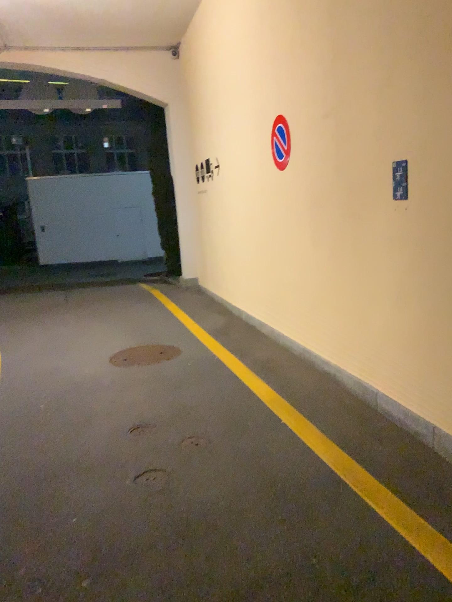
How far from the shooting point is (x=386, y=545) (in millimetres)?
2145

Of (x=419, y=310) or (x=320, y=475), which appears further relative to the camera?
(x=419, y=310)

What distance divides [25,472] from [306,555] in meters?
1.79

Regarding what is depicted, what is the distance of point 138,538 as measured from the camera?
233cm

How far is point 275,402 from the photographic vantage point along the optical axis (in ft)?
12.3

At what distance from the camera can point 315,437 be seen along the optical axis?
3.14 meters

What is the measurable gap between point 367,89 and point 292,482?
242cm

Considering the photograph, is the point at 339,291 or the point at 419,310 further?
the point at 339,291

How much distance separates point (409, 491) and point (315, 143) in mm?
2680

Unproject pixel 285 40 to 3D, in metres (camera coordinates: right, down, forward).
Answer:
(0.52, -2.22, 4.36)

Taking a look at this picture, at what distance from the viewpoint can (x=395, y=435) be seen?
10.1 ft

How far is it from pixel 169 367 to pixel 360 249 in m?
2.15

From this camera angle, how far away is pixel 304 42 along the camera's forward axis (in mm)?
4000

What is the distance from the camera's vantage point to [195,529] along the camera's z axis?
92.8 inches

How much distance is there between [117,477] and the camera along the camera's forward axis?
2875 mm

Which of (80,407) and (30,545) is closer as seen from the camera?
(30,545)

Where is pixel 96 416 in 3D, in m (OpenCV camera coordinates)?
(-0.97, 0.92, 3.76)

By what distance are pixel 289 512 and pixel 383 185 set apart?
2023mm

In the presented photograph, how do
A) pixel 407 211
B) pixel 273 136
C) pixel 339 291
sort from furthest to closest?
1. pixel 273 136
2. pixel 339 291
3. pixel 407 211

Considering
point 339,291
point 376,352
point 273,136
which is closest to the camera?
point 376,352

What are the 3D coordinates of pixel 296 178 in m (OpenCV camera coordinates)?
(0.64, -1.04, 4.50)

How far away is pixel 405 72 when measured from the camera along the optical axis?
2.78 metres

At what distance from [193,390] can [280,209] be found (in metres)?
2.03
